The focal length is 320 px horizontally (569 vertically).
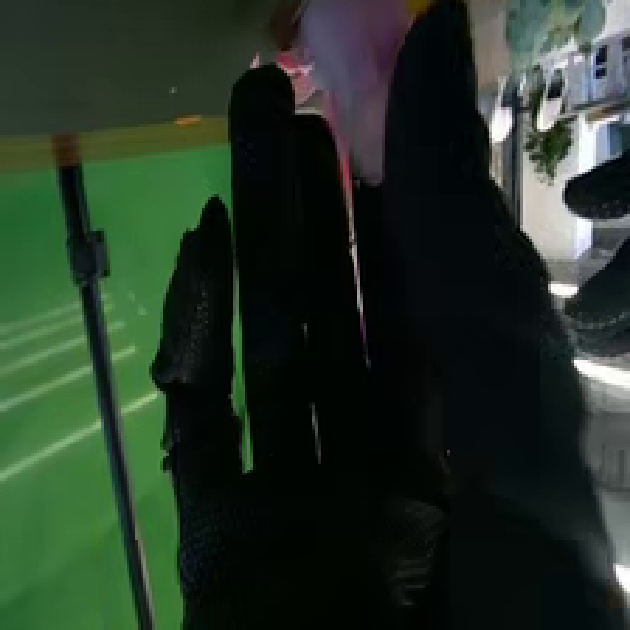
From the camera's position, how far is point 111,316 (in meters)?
1.036

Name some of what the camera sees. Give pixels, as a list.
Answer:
- pale purple flower [352,63]

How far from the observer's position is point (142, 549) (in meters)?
0.402

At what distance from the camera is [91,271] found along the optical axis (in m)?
0.345

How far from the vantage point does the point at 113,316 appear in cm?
104.0

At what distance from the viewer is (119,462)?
0.378 meters

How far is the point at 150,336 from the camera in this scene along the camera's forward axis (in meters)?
1.118

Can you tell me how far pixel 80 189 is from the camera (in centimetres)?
34.0

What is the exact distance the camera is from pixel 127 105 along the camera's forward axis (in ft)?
0.624
